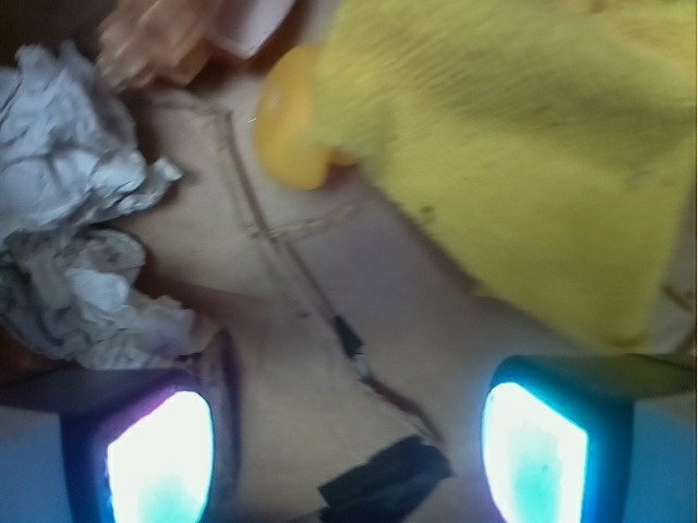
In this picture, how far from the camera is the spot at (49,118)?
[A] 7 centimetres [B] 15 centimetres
A

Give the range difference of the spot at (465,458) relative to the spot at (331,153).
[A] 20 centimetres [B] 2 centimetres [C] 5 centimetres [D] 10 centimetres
C

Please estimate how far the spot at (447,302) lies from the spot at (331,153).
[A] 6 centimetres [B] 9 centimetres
A

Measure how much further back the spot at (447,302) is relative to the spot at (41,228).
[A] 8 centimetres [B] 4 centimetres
B

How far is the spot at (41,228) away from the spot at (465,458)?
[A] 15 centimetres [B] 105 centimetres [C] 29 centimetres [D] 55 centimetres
A

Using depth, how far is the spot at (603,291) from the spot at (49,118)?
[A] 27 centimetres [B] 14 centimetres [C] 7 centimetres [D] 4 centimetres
B

